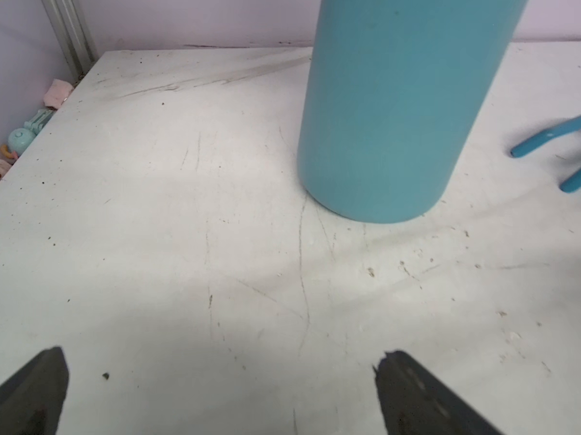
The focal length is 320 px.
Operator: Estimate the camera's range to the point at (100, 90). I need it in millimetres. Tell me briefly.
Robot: Close to 325 millimeters.
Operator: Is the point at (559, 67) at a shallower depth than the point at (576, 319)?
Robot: no
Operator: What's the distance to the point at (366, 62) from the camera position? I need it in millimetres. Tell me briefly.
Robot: Looks like 152 millimeters.
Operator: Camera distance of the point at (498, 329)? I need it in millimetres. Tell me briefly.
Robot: Roughly 197 millimeters.
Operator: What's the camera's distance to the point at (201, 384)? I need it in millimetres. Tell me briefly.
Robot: Close to 166 millimeters.
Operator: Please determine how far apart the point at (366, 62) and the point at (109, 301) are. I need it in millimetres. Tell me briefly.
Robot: Just about 187 millimeters.
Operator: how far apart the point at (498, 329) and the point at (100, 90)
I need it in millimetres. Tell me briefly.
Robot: Somewhere around 390 millimeters.
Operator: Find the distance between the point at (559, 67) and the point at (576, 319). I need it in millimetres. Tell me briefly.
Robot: 261 millimeters
